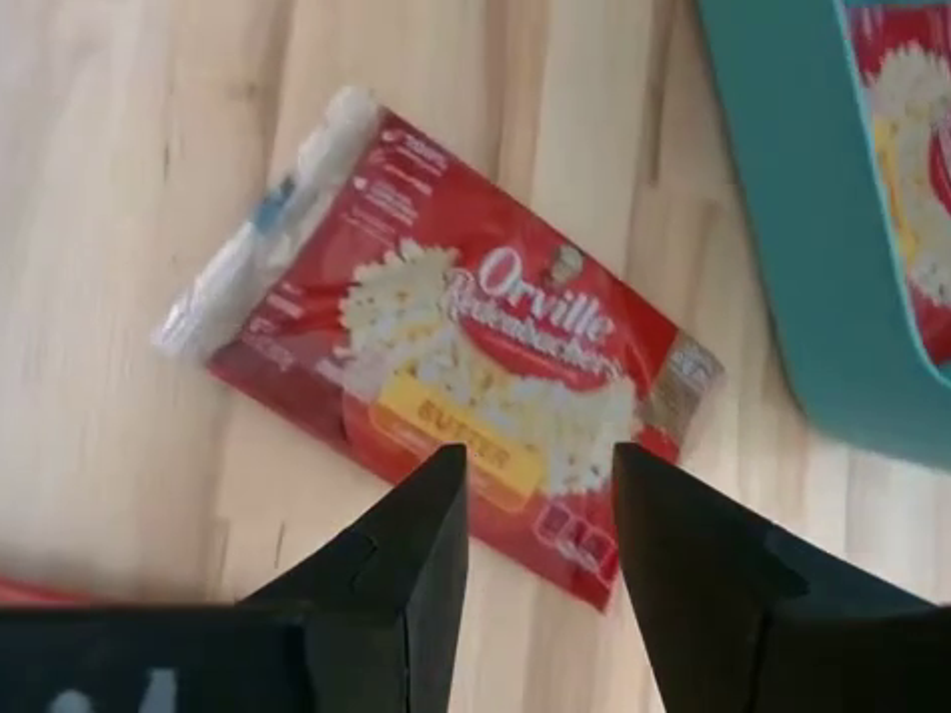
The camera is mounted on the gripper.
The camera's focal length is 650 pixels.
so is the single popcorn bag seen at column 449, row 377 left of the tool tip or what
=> Yes.
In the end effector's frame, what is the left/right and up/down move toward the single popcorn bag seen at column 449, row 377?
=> 2 centimetres left, then 3 centimetres down.
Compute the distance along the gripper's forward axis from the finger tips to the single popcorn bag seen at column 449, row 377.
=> 10 centimetres forward.
